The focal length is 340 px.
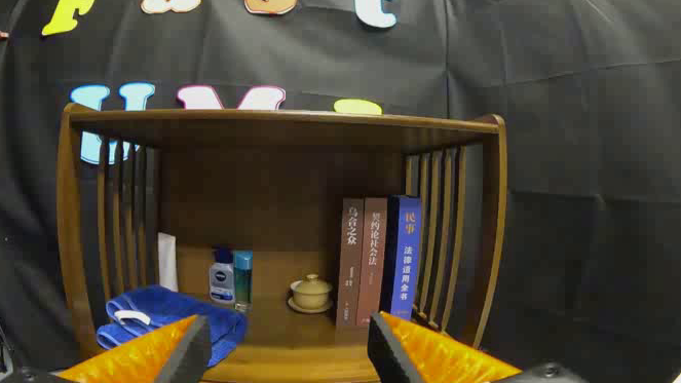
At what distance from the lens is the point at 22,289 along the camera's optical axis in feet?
2.520

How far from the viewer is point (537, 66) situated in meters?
0.861

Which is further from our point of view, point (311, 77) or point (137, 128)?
point (311, 77)

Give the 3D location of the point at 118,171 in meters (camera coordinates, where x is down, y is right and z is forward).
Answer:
(-0.033, -0.342, 0.440)

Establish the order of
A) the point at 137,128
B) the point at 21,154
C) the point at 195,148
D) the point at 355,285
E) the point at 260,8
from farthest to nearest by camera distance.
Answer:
the point at 260,8
the point at 21,154
the point at 195,148
the point at 355,285
the point at 137,128

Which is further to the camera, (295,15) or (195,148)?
(295,15)

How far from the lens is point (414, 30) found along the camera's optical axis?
1192mm

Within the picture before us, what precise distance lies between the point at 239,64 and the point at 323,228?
29.26 inches

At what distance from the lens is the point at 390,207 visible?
0.562m

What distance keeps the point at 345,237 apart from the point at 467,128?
0.892 feet

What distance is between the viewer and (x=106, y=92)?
2.882ft

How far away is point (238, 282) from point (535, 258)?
0.793 m

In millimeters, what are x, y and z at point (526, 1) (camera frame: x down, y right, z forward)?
(-758, 704, 879)

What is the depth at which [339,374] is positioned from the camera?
1.294 feet

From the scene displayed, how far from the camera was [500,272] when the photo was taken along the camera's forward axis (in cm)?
93.5

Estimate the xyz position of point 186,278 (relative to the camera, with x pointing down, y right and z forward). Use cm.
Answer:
(21.8, -32.2, 64.2)

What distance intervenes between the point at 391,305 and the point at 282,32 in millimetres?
1072

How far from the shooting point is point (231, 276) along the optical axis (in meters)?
0.604

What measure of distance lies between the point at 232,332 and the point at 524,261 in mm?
817

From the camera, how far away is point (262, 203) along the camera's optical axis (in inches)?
26.31

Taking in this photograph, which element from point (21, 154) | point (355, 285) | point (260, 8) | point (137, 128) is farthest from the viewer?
point (260, 8)

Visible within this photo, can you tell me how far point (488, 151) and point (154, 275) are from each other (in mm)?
622
